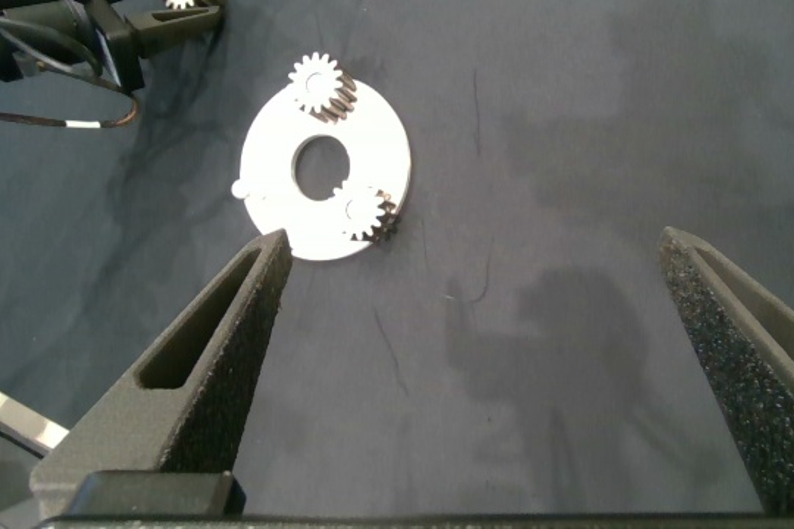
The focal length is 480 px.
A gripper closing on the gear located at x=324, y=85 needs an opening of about 5 centimeters.
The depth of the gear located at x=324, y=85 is 33 centimeters.
